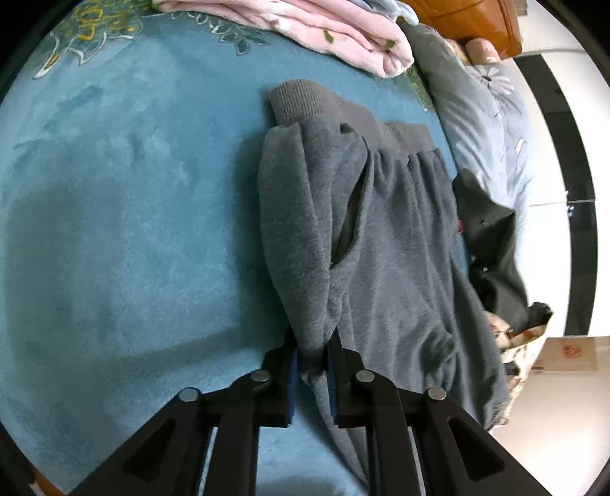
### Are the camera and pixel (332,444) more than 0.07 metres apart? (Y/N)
Y.

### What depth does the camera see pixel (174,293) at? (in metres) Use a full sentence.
Relative to the camera, pixel (174,293) sits at a depth of 0.100 metres.

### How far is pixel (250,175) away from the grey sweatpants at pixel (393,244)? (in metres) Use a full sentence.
The 3D distance between pixel (250,175) and the grey sweatpants at pixel (393,244) comes to 0.132 metres.

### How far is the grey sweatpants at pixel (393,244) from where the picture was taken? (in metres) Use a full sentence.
The image puts the grey sweatpants at pixel (393,244) at a depth of 0.195 metres.

